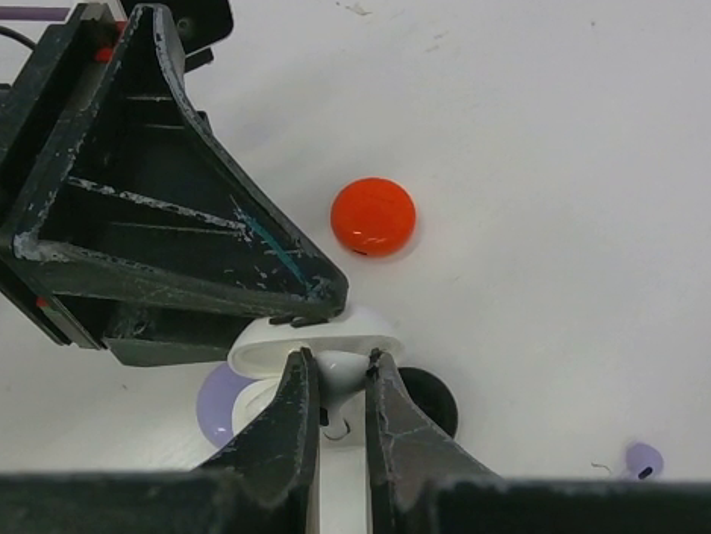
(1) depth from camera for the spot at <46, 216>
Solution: Its depth is about 5.7 inches.
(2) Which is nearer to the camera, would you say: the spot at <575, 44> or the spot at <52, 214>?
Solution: The closer one is the spot at <52, 214>.
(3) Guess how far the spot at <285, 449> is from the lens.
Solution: Around 3.3 inches.
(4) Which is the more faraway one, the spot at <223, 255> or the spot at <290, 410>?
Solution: That's the spot at <223, 255>.
